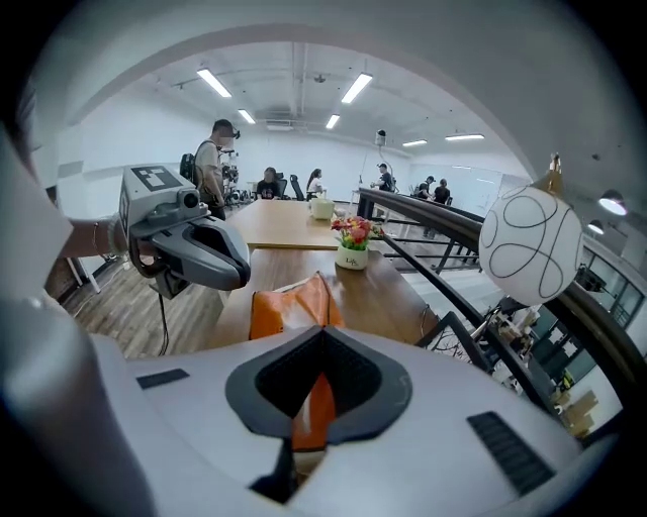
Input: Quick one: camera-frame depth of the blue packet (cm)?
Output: not in frame
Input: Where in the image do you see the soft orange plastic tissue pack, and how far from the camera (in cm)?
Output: [287, 302], 14 cm
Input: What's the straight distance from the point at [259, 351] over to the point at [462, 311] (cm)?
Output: 56 cm
